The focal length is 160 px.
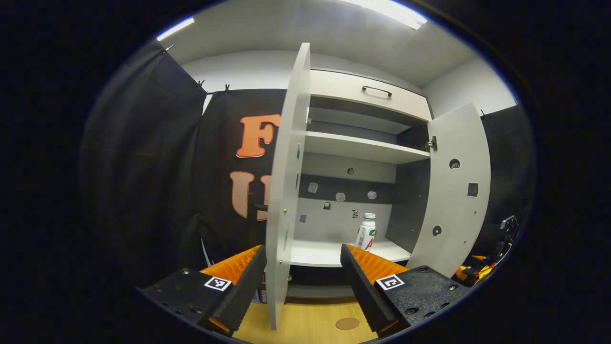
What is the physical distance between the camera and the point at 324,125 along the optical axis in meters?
0.697

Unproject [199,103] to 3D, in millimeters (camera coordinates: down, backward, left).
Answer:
(-569, -773, 742)

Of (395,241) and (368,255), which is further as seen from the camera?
(395,241)

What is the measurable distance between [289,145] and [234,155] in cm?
80.2

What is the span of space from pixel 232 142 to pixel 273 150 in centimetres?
28.6

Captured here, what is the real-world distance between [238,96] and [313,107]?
75.3cm

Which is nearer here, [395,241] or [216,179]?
[395,241]

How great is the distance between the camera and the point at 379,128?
0.657 metres

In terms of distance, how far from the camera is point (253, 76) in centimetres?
97.2

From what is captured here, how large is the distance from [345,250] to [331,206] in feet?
1.888

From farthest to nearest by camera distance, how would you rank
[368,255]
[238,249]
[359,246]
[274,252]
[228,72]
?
1. [228,72]
2. [238,249]
3. [359,246]
4. [274,252]
5. [368,255]

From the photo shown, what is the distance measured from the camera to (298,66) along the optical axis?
0.617ft

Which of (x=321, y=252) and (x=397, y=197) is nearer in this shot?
(x=321, y=252)

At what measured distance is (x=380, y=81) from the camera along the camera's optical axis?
46.3 cm

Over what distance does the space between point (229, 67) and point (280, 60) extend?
491 millimetres

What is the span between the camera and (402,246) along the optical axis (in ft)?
1.642

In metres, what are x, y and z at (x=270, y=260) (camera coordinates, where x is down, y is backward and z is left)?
(0.123, -0.161, 0.042)

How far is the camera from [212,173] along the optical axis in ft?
2.741

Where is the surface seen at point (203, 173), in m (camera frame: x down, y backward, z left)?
(-0.006, -0.799, 0.630)

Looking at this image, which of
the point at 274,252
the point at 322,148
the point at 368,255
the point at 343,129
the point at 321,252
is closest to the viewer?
the point at 368,255

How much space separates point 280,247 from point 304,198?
19.70 inches

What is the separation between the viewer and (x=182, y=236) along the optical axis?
592mm

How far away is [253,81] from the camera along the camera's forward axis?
0.971m
